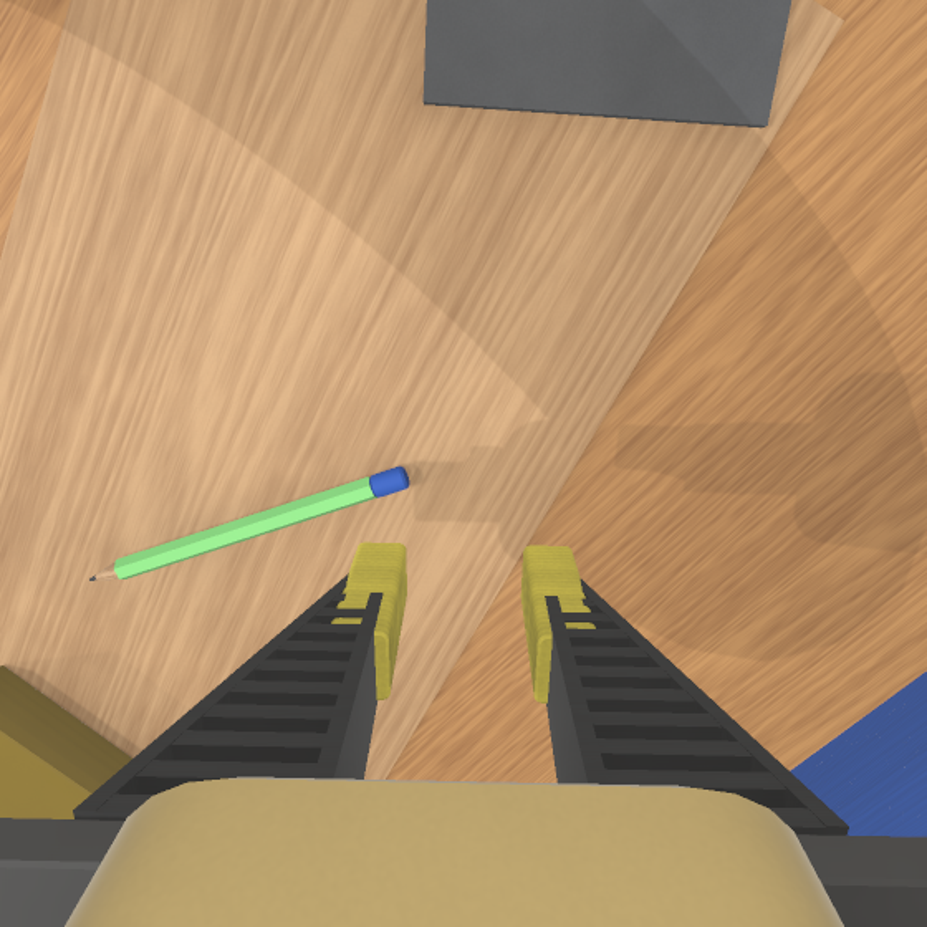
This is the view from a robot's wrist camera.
Checking: how far is the pencil seen at <257, 525> from my camera right now, in mm? Answer in a sentence.
Answer: In camera coordinates, the pencil seen at <257, 525> has a depth of 243 mm.
Is the point at <706, 608> sitting left or right of the fingertips? Answer in a sentence.
Answer: Horizontally, the point at <706, 608> is offset from the gripper to the right.
What's the sideways correction so the jaws line up with the pencil seen at <257, 525>, in mm? Answer in a sentence.
Answer: The lateral move that lines the hand up with the pencil seen at <257, 525> is 80 mm to the left.
Does the block seen at <47, 755> lie closer than 330 mm to the tips of the claw?
Answer: yes
Tell me the distance from the viewpoint to the point at <116, 116>. Answer in mm. Answer in a sentence.
Answer: Seen from the camera, the point at <116, 116> lies at a depth of 206 mm.
For alignment with the point at <116, 116>, how should the TCP move across and up or down in its own frame, in mm? Answer in a sentence.
Answer: To face the point at <116, 116> head-on, the hand should translate 113 mm to the left and 107 mm up.
The point at <262, 626>: nearer than 380 mm to the end effector's fingertips?
Answer: yes
What advance is still needed to bring the fingertips level with the point at <706, 608>, in mm? Answer in a sentence.
Answer: In the pointing direction, the distance still to close between the jaws and the point at <706, 608> is 101 mm.
